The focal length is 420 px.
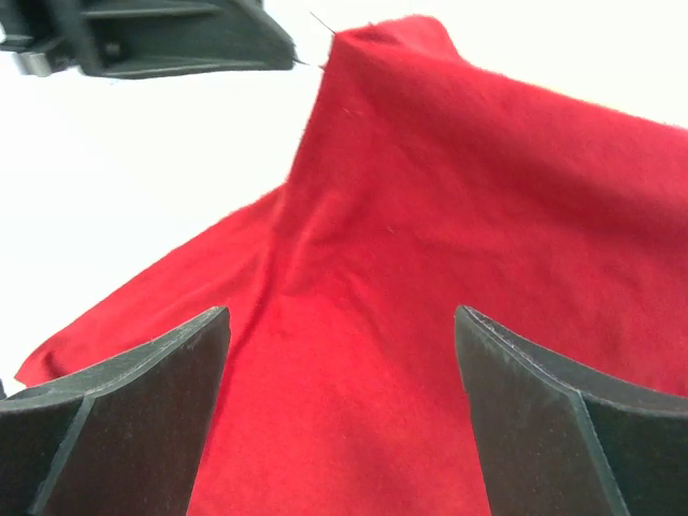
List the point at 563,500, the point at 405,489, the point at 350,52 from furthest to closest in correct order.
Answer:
the point at 405,489
the point at 350,52
the point at 563,500

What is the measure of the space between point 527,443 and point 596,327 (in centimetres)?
19.5

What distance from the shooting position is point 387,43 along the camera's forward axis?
0.640ft

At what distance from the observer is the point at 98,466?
0.234ft

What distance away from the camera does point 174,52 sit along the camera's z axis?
17.0 centimetres

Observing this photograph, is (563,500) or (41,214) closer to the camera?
(563,500)

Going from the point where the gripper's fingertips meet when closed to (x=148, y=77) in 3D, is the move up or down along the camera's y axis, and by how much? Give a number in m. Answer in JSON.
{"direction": "up", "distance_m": 0.095}

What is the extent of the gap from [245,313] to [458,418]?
0.576 ft

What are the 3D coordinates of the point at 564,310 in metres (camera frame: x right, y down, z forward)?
(0.136, 0.029, 0.260)

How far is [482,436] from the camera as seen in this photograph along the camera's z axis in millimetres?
120

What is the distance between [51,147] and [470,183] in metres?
0.51

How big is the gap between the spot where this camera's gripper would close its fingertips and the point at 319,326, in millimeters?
166

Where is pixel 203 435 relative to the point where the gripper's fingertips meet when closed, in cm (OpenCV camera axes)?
(-4.0, 3.2, -2.5)

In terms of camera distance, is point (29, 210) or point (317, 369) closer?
point (317, 369)

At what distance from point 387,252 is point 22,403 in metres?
0.26

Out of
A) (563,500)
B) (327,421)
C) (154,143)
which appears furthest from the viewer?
(154,143)

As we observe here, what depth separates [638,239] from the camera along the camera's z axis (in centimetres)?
25.4

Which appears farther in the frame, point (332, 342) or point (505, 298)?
point (332, 342)

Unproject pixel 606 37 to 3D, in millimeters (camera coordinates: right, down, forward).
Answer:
(195, -167, 310)

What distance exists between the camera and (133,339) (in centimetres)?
36.5

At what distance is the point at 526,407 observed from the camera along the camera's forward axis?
9.0cm

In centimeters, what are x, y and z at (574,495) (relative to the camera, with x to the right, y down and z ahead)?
(4.0, 4.0, 7.3)

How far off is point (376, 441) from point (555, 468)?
0.21 meters

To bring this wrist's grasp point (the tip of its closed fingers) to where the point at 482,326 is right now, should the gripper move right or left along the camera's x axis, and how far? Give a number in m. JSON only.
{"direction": "right", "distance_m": 0.041}

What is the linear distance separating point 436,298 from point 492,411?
182mm

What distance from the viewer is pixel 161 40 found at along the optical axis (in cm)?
16.7

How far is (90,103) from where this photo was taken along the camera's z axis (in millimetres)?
515
